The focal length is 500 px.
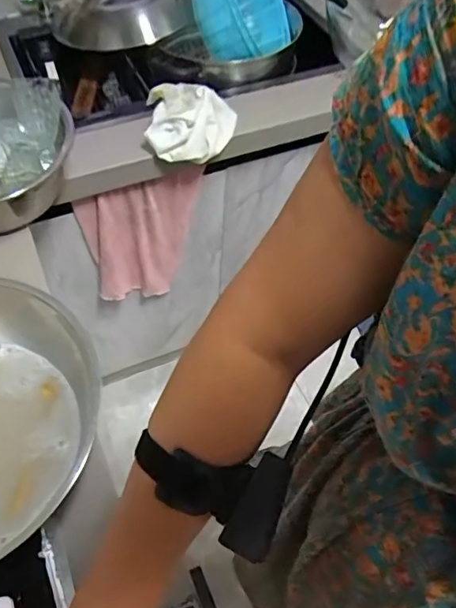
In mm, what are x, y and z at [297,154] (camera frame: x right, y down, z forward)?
(139, -298, 1039)

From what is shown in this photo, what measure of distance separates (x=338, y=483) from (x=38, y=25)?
1.13 meters

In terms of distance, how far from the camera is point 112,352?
1.27 meters

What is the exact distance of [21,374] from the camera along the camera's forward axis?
22.83 inches

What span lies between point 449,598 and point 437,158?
0.24 m

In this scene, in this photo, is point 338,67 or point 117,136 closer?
point 117,136

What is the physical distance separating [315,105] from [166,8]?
0.38m

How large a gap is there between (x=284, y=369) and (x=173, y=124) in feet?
2.05

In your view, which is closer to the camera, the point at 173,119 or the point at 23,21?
the point at 173,119

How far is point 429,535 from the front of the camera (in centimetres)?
29.5

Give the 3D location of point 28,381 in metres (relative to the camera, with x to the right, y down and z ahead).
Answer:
(-0.237, 0.093, 0.574)

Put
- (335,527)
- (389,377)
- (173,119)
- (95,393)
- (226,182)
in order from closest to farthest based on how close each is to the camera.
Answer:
(389,377), (335,527), (95,393), (173,119), (226,182)

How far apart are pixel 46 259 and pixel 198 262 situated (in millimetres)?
353

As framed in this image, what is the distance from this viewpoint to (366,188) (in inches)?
10.15

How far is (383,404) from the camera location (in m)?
0.26

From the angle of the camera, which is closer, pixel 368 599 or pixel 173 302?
pixel 368 599

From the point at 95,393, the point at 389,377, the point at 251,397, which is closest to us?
the point at 389,377

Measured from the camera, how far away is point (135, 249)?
1.02 metres

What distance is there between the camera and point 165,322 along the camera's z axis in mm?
1279

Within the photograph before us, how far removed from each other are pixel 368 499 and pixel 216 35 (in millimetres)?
905

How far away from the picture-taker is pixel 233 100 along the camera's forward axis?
0.96 metres

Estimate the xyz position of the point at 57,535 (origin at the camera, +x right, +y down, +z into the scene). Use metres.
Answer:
(-0.176, 0.240, 0.489)

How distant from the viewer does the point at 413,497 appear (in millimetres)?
311
